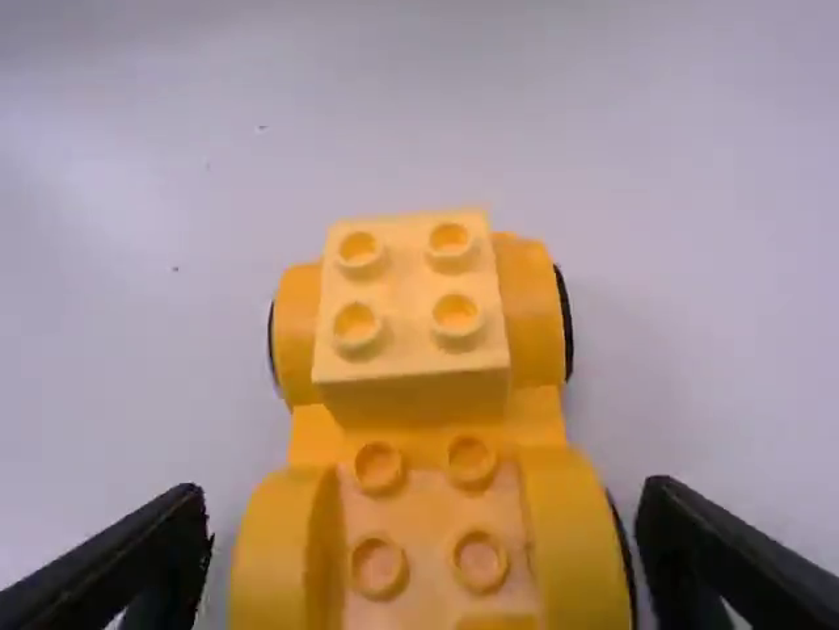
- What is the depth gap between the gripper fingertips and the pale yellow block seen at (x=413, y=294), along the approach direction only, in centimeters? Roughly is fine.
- Approx. 1 cm.
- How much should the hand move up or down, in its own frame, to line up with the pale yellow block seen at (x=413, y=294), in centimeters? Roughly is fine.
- 4 cm up.
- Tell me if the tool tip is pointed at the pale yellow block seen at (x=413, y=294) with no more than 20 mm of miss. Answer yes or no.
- No.
